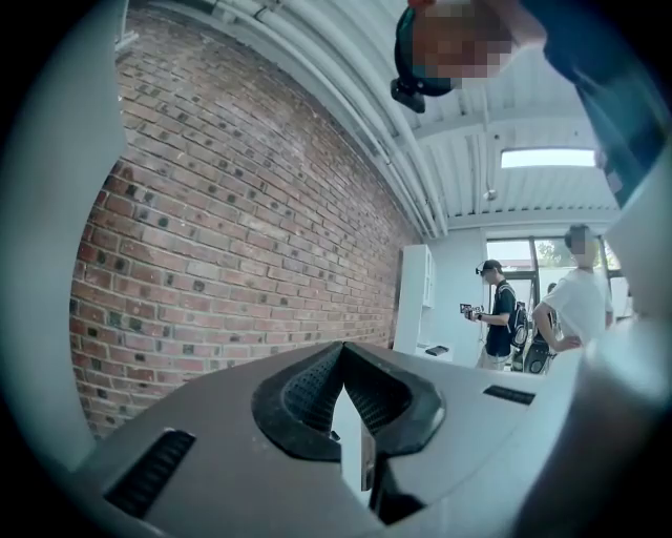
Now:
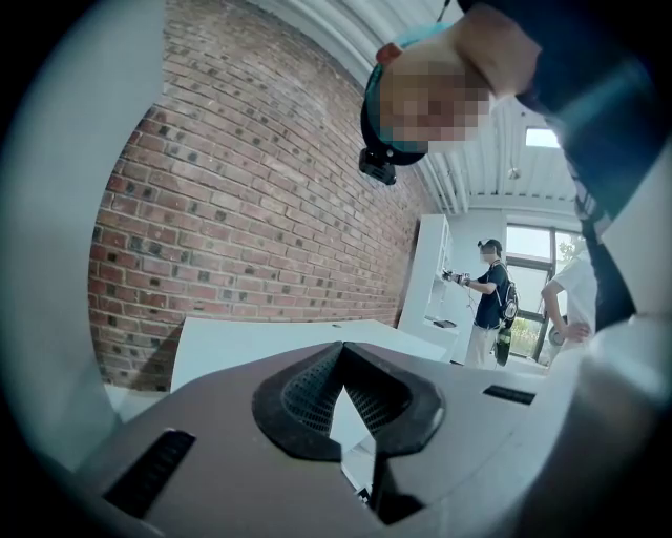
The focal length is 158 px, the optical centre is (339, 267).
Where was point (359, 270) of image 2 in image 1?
[347, 315]
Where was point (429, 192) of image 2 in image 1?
[409, 221]
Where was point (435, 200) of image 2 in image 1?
[415, 226]
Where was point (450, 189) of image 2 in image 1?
[429, 215]
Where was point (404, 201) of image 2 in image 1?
[386, 235]
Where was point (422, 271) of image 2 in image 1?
[410, 301]
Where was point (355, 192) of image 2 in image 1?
[337, 238]
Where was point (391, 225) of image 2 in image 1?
[375, 263]
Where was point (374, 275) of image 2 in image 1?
[362, 316]
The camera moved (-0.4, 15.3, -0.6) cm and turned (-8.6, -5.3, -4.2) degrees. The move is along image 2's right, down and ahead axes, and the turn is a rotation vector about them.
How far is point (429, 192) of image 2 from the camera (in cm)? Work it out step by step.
Same point in image 1: (409, 221)
Lens distortion: too large to triangulate
Depth ≈ 194.8 cm
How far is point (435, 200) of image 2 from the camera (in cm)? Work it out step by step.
Same point in image 1: (415, 226)
Lens distortion: too large to triangulate
Depth ≈ 216.2 cm
